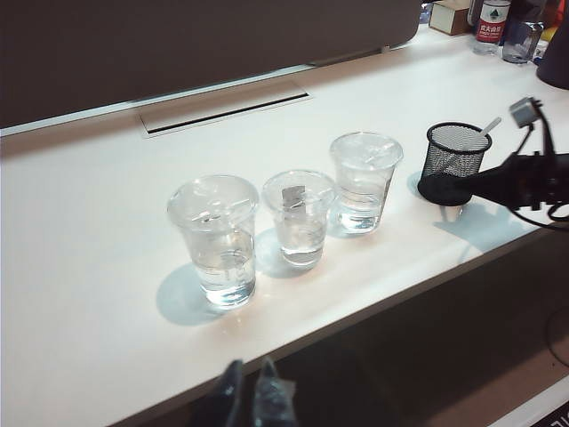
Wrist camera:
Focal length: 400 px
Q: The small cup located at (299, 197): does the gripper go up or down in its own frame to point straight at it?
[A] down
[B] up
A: A
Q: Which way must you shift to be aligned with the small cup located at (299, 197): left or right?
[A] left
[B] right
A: B
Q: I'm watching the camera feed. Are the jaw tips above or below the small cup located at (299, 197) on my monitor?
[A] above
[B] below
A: B
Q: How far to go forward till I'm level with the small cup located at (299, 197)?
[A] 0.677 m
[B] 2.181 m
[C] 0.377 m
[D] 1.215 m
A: C
